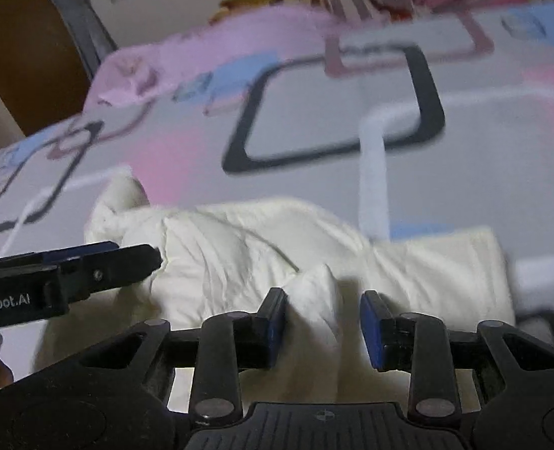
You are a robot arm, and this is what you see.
Input: how far between the point at 213,140 and the point at 205,143
Use m.
Output: 0.012 m
Input: How far off is the point at 445,154 from whoever took this picture?
(A) 0.311 m
(B) 0.164 m
Output: A
Input: Quick one: depth of the point at 51,83?
(A) 4.086 m
(B) 0.921 m
(C) 0.437 m
(D) 1.940 m
Output: D
Input: Is the point at 349,126 more remote from the camera than the point at 552,321?
(A) Yes
(B) No
Output: A
Input: Let me check the distance from the point at 18,104 to the point at 445,154.
(A) 0.619 m
(B) 2.755 m
(C) 1.306 m
Output: B
Input: depth of the point at 205,143
(A) 0.460 m
(B) 0.232 m
(C) 0.117 m
(D) 0.059 m
Output: A
